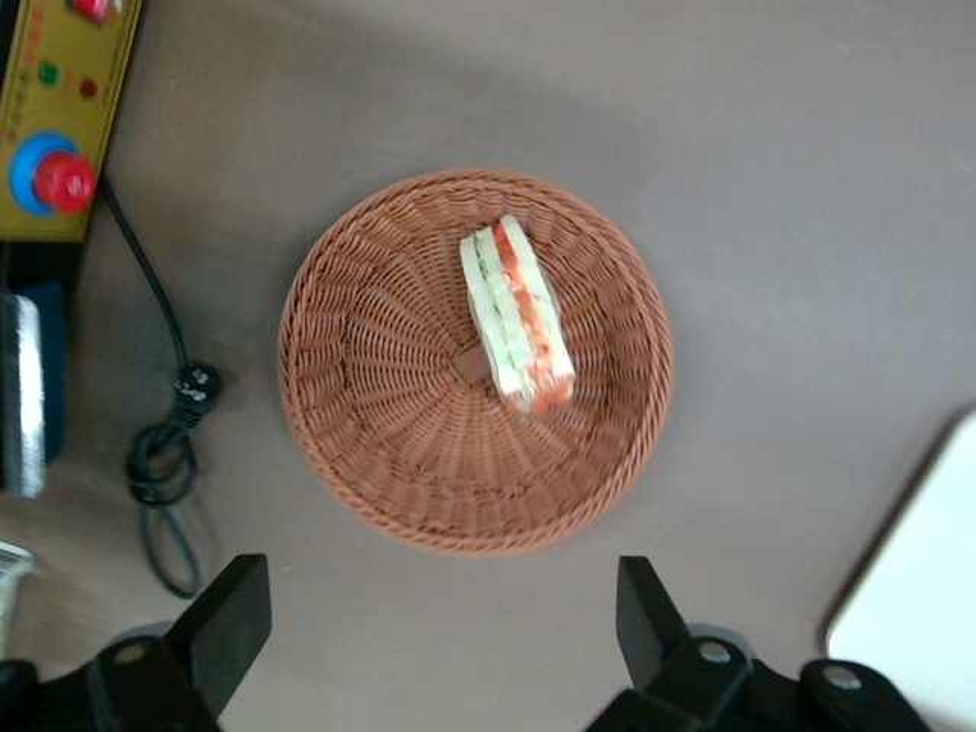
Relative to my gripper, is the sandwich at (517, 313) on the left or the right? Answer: right
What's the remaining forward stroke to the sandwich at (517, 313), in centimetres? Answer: 23.0cm
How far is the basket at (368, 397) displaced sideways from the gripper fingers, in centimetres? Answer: 8.8cm to the left
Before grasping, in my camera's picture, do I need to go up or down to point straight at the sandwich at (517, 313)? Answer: up
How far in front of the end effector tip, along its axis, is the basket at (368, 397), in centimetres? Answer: 32.5cm
